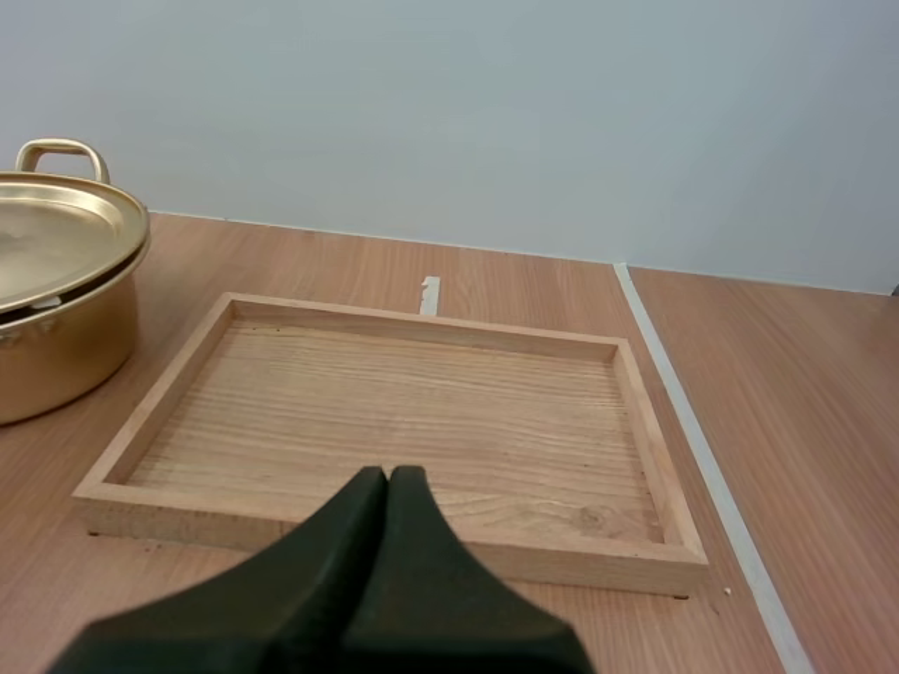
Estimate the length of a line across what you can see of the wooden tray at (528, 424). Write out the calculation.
True span ≈ 26.1 cm
Edge pixels: (136, 410), (674, 469)
Span in pixels = √((674 - 136)² + (469 - 410)²) = 541 px
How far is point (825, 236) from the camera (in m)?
0.471
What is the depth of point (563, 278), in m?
0.458
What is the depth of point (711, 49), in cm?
38.8
